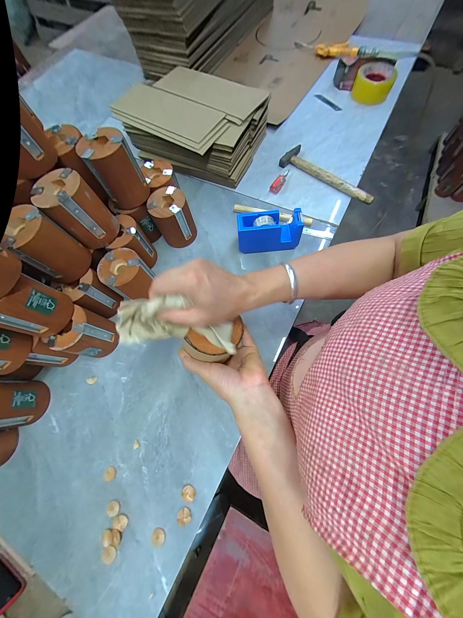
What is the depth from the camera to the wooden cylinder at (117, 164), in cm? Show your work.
Opposite edges: (93, 135), (144, 203)
True size across the line of sight ~ 15.3 cm
Apparent size = sqrt((144 - 93)**2 + (203 - 135)**2) = 85 px
Focal length ~ 220 px
Distance from the camera = focal length * true size / apparent size = 220 * 15.3 / 85 = 39.6 cm
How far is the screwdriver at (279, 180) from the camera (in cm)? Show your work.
Opposite edges: (288, 169), (272, 193)
True size across the line of sight ~ 7.1 cm
Apparent size = sqrt((288 - 272)**2 + (193 - 169)**2) = 29 px
Distance from the camera = focal length * true size / apparent size = 220 * 7.1 / 29 = 53.9 cm
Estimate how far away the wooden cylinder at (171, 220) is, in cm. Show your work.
Opposite edges: (159, 188), (187, 246)
True size across the line of sight ~ 13.8 cm
Apparent size = sqrt((187 - 159)**2 + (246 - 188)**2) = 64 px
Distance from the camera = focal length * true size / apparent size = 220 * 13.8 / 64 = 47.4 cm
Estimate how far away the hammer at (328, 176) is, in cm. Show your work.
Opposite edges: (280, 157), (373, 197)
True size across the line of sight ~ 24.8 cm
Apparent size = sqrt((373 - 280)**2 + (197 - 157)**2) = 101 px
Distance from the camera = focal length * true size / apparent size = 220 * 24.8 / 101 = 54.0 cm
